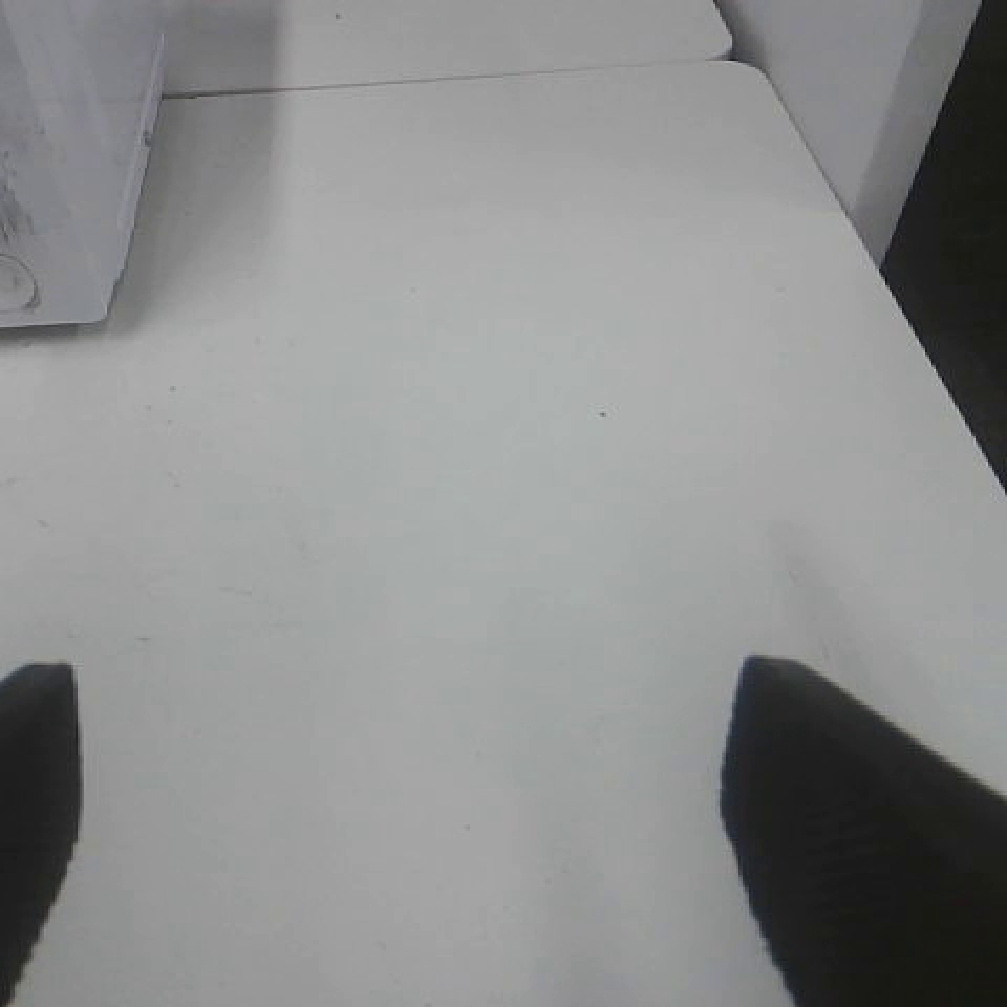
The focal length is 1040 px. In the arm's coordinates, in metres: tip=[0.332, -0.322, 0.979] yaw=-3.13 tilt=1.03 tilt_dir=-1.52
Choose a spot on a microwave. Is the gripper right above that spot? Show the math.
Microwave: pixel (7, 145)
Where the gripper would land: below the image
Offset right in the image ≈ -0.171 m
Offset up in the image ≈ 0.336 m
Image right, in the arm's axes = (cos(yaw), sin(yaw)) = (cos(-3.13), sin(-3.13)) = (-1.000, -0.012)
Image up, in the arm's axes = (-sin(yaw), cos(yaw)) = (0.012, -1.000)
Move = offset right × image right + offset up × image up = -0.171 × (-1.000, -0.012) + 0.336 × (0.012, -1.000) = (0.175, -0.334) m
Goal = tip + move = (0.332, -0.322) + (0.175, -0.334) = (0.507, -0.656) m
Distance to move = √(0.175² + (-0.334)²) = 0.377 m
Lined up (within 0.02 m)? 0.377 ≥ 0.02, so no
